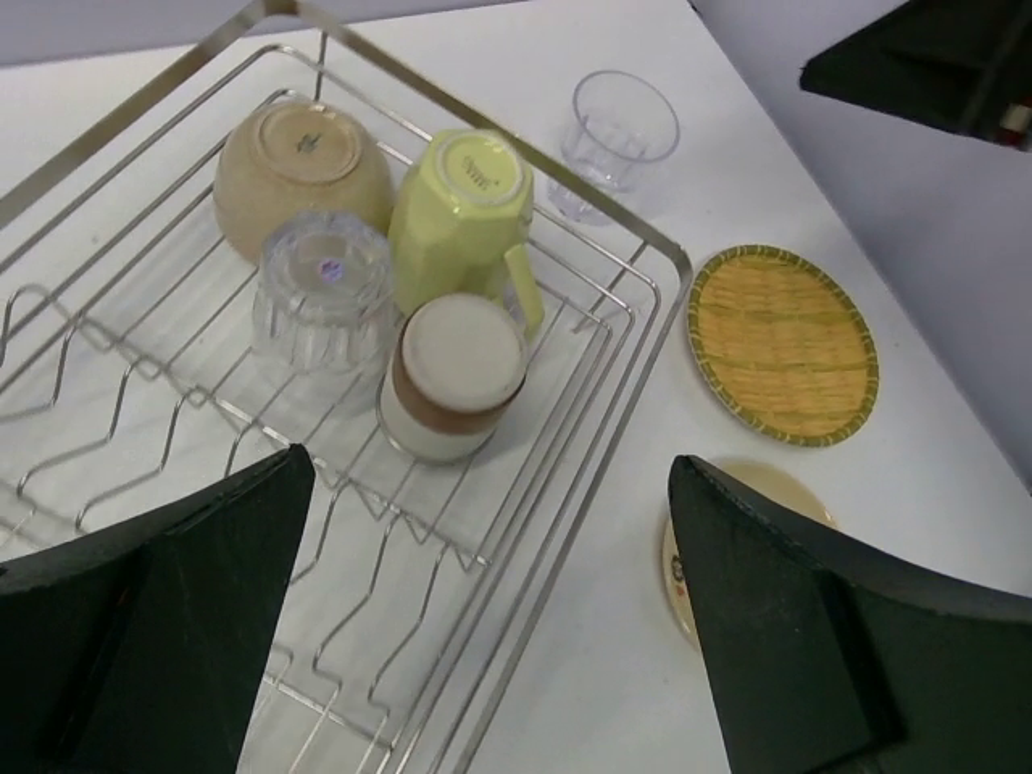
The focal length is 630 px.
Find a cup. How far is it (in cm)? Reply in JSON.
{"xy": [457, 371], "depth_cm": 31.8}
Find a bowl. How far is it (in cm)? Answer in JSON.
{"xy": [299, 157], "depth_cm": 36.2}
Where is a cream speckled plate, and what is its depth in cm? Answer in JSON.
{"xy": [786, 491], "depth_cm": 46.9}
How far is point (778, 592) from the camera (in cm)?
9.0
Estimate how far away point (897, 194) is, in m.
0.600
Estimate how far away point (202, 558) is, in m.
0.099
